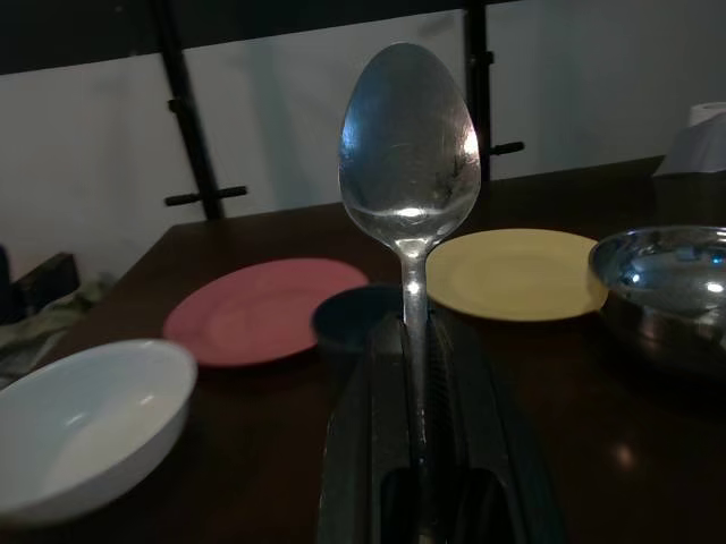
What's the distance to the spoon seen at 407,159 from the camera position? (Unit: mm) ~124 mm
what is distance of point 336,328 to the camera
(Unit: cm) ~35.8 cm
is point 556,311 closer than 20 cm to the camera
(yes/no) no
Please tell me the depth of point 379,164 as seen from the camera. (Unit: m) ~0.126 m
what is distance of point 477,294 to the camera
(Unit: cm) ~47.7 cm
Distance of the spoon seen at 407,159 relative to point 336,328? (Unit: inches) ~9.8 in
